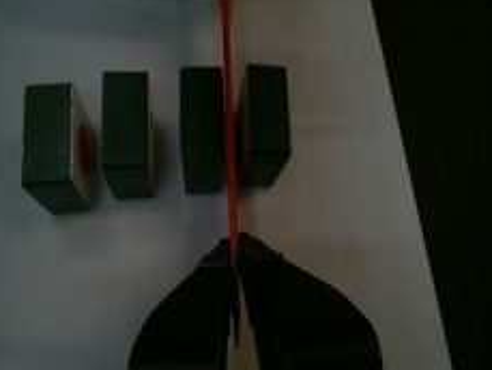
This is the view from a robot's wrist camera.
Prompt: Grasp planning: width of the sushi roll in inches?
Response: Approximately 0.8 in.

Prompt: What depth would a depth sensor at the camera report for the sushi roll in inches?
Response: Roughly 5.4 in from the viewpoint.

